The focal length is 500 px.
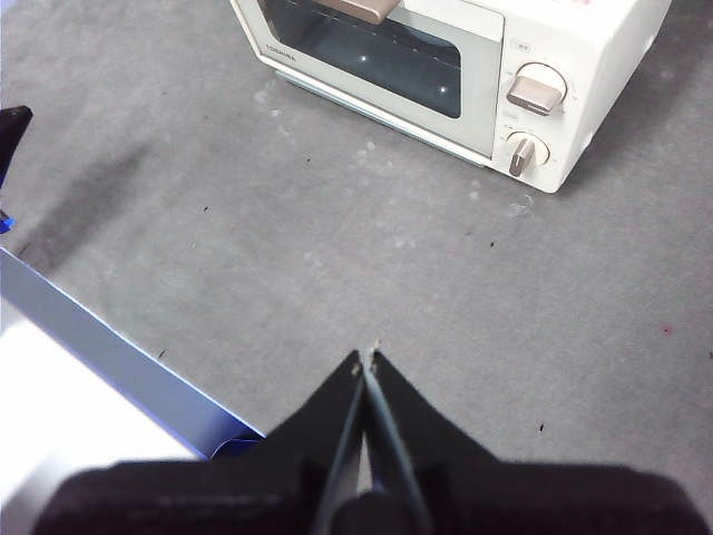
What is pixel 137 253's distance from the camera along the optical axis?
1.752 ft

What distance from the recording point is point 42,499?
44.1cm

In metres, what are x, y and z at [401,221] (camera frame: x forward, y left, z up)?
(0.498, -0.036, 0.044)

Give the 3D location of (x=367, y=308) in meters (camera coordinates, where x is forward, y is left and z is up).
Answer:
(0.469, -0.001, -0.040)

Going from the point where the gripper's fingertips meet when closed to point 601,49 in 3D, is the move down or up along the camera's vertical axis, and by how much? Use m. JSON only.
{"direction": "up", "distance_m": 0.155}

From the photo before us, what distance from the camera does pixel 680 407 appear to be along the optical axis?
394 millimetres

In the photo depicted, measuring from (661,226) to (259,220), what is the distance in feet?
1.26

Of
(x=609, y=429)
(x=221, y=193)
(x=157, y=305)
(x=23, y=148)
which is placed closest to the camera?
(x=609, y=429)

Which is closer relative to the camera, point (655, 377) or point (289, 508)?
point (289, 508)

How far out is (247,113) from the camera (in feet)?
1.92

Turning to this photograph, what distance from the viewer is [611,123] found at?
502mm

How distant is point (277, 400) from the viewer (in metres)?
0.45

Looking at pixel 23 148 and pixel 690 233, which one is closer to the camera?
pixel 690 233

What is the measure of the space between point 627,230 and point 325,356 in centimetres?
29.6

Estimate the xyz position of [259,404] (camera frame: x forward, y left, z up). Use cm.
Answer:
(45.0, 9.5, -12.4)

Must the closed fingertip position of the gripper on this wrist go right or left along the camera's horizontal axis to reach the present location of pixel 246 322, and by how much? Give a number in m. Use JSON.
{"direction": "left", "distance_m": 0.114}

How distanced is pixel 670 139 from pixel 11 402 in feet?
2.23

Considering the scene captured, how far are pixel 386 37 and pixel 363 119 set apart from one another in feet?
0.46

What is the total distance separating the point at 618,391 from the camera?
406 millimetres

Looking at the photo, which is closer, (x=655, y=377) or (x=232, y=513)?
(x=232, y=513)

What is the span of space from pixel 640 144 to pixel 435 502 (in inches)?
20.35

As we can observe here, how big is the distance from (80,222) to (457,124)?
0.42m

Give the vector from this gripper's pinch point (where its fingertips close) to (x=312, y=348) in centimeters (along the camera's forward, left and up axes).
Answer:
(32.9, 4.9, -5.0)

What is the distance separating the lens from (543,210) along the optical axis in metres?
0.48

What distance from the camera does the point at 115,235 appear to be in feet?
1.80

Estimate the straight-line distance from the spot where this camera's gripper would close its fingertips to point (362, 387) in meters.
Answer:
0.02

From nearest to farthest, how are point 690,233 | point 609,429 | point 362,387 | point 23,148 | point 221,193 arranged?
point 362,387 → point 609,429 → point 690,233 → point 221,193 → point 23,148
